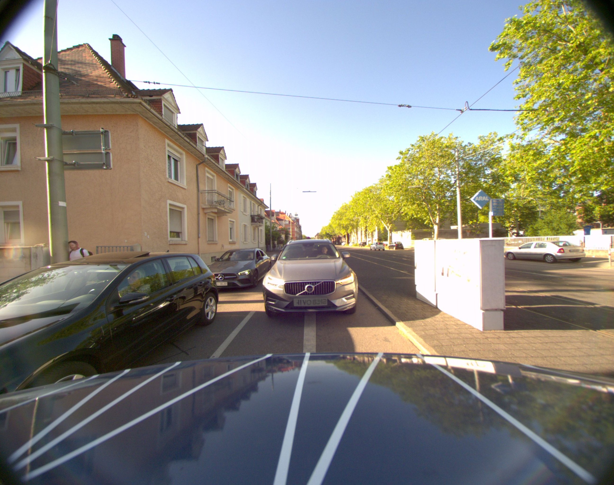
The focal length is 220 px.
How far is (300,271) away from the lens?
4628 mm

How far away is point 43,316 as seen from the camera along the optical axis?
2.82 metres

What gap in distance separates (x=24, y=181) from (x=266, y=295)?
42.6ft

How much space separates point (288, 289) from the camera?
3812 millimetres

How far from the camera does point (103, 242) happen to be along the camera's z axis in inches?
364

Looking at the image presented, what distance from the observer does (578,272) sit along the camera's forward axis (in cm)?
995

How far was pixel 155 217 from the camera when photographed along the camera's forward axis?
10148 millimetres

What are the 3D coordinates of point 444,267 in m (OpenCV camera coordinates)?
(2.57, 0.43, 4.08)

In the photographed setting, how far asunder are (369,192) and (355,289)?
45616 mm

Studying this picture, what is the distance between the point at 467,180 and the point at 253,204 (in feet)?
88.3

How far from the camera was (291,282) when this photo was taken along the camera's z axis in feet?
13.0

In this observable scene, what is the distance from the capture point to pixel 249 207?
1011 inches

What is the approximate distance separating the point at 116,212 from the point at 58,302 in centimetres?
797

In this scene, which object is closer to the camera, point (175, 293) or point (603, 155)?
point (175, 293)

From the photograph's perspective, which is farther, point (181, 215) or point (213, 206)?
point (213, 206)

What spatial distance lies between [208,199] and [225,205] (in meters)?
1.26

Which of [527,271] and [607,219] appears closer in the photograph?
[527,271]

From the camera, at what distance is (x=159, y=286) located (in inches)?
123

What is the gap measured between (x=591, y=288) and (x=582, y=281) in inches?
54.1

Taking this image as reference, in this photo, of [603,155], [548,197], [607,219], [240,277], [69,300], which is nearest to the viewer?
[69,300]

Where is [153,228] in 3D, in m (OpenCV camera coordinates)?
(-7.21, -0.75, 10.03)

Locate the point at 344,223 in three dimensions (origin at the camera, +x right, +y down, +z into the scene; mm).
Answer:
(11883, -6994, 71111)

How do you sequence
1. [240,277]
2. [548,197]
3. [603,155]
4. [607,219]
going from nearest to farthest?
[240,277]
[603,155]
[548,197]
[607,219]
